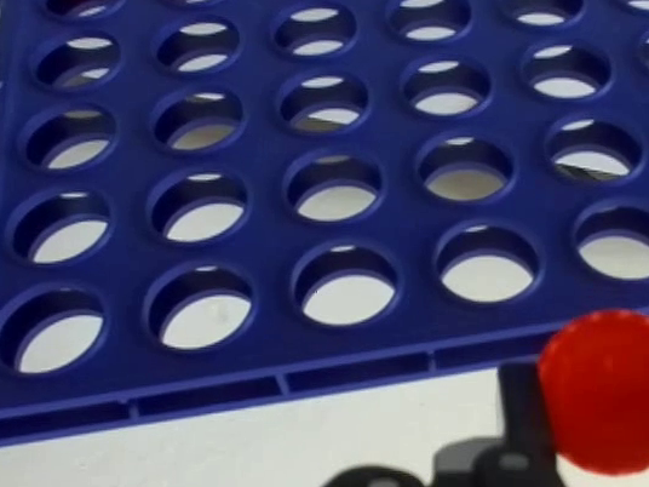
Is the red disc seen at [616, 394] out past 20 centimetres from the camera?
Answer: Nope.
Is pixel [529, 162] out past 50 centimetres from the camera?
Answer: Nope.
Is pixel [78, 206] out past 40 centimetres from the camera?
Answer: Nope.
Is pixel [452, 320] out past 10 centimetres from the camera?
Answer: Yep.
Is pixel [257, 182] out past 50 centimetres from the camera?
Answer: Nope.
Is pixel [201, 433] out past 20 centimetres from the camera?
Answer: Yep.
